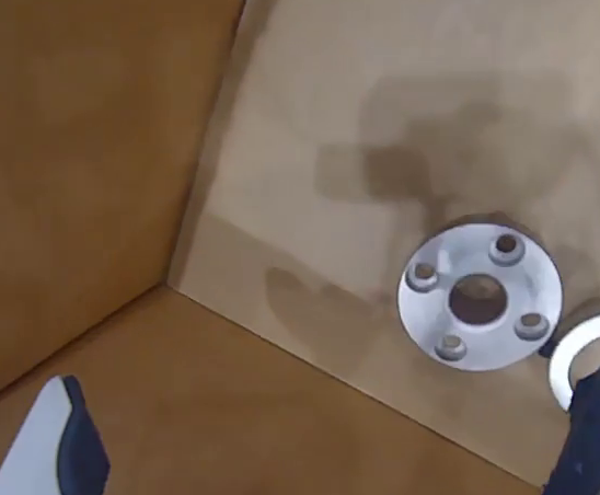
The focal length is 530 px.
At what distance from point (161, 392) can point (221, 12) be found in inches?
5.25

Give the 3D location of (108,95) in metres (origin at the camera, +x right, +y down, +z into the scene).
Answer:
(-0.053, -0.040, 0.156)

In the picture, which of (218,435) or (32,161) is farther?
(218,435)

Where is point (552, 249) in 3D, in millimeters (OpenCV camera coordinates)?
(91, 0, 187)

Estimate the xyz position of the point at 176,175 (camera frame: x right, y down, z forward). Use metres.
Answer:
(-0.050, -0.026, 0.217)

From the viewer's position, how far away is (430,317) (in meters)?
0.189

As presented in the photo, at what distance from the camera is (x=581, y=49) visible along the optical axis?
0.168 m

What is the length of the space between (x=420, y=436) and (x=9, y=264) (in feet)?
0.559

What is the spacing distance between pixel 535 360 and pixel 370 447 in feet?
0.253

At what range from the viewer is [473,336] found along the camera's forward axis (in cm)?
18.5

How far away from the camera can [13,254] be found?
0.483ft

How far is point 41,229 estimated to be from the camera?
154 mm

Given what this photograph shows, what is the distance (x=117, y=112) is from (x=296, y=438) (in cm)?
12.6

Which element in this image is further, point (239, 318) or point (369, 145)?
point (239, 318)

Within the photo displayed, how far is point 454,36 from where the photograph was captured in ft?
0.594

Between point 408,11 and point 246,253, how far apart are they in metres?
0.111

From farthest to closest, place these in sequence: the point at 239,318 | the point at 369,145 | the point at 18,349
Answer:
1. the point at 239,318
2. the point at 369,145
3. the point at 18,349

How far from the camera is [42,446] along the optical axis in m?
0.093

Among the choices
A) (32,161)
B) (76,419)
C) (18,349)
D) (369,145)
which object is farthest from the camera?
(369,145)

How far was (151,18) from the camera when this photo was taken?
15.8cm

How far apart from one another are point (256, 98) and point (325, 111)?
0.090ft

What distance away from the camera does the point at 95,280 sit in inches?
7.63

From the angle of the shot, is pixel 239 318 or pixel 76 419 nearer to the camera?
pixel 76 419
